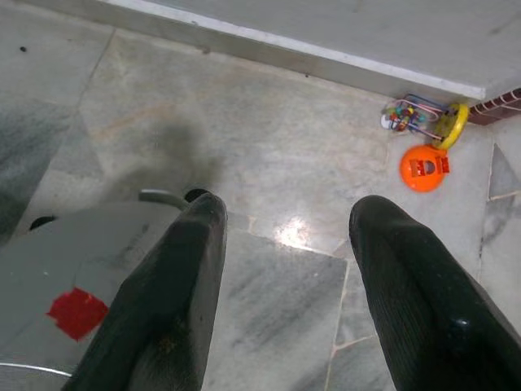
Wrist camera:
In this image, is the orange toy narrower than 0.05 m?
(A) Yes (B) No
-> B
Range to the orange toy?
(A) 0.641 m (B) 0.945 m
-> A
